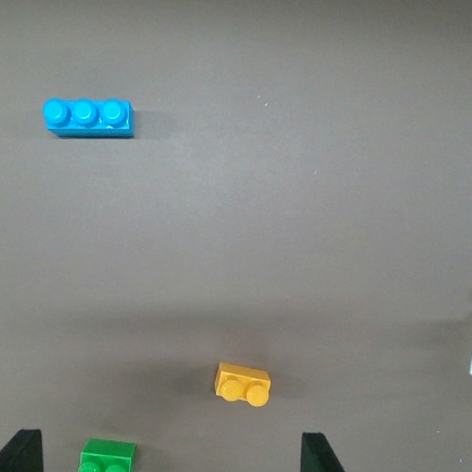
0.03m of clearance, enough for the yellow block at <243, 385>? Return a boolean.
False
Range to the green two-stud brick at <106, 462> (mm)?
531mm.
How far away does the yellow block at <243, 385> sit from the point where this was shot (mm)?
Somewhere near 525mm.
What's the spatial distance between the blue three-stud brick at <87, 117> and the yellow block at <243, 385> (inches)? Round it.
Around 14in, point to point.
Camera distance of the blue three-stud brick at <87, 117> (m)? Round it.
Approximately 0.48m.
